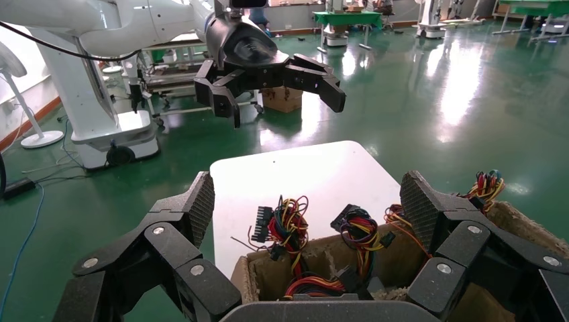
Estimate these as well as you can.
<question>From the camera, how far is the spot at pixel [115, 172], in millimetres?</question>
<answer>Estimated at 2233 mm.</answer>
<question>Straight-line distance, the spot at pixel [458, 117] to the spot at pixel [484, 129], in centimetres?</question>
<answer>Close to 26.5 cm.</answer>
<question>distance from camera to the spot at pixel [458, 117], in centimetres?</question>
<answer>Maybe 281.3 cm.</answer>
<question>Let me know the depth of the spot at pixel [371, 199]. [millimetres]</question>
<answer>I'd say 849 mm.</answer>
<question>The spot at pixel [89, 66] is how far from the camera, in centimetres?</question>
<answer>Close to 175.9 cm.</answer>
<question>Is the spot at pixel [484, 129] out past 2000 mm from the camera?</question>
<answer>yes</answer>
